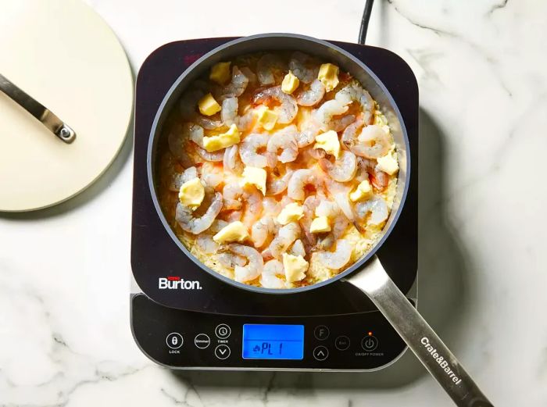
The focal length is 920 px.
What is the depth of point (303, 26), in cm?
110.7
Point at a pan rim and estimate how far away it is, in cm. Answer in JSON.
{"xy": [261, 288], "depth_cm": 91.2}
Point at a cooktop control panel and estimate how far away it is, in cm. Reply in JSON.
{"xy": [262, 338], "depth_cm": 103.2}
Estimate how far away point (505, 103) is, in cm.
112.2
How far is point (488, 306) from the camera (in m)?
1.10
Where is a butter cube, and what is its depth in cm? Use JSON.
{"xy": [222, 140], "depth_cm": 97.2}
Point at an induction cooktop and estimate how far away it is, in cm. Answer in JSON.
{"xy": [247, 316], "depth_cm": 102.7}
